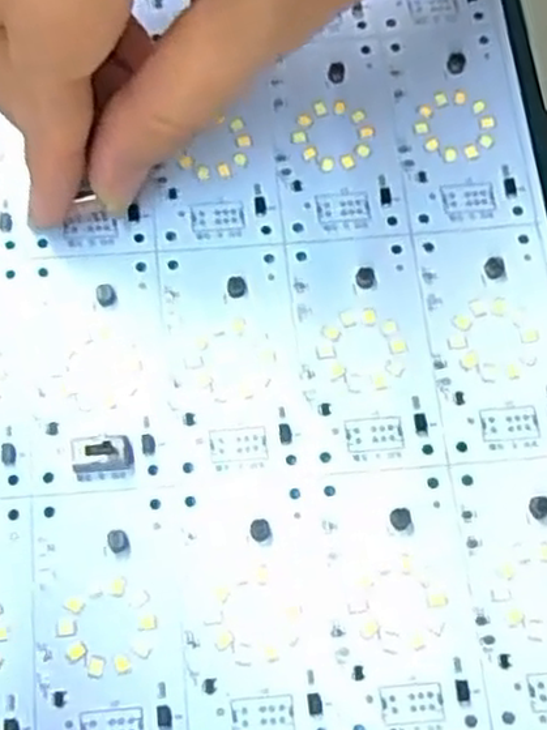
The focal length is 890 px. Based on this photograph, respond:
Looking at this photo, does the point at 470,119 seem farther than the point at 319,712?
Yes

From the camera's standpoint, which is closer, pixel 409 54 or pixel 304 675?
pixel 304 675

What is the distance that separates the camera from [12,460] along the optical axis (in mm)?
201

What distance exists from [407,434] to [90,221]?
9.4cm

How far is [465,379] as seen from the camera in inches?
8.55

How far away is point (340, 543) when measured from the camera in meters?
0.20

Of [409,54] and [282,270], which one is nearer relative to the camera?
[282,270]

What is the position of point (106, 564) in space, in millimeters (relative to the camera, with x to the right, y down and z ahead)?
(-37, 44, 195)

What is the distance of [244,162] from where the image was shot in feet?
0.77

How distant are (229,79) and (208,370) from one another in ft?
0.21

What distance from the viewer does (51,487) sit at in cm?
20.0

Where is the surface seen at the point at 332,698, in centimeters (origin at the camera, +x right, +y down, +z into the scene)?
(1.3, 7.1, 18.9)

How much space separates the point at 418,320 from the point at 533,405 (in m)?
0.03

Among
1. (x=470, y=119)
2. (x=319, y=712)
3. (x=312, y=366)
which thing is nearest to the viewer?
(x=319, y=712)

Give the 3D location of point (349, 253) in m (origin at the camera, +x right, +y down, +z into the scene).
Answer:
(0.019, -0.028, 0.227)

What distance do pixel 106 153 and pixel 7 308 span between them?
4.5cm

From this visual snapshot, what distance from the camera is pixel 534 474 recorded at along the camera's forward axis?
0.21 metres

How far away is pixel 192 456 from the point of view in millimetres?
206

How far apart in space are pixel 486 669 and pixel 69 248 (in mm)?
138

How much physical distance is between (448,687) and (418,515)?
1.49 inches

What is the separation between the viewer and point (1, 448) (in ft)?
0.66

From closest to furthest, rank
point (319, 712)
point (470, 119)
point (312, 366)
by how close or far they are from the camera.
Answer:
point (319, 712) < point (312, 366) < point (470, 119)

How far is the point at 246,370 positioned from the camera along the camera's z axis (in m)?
0.21
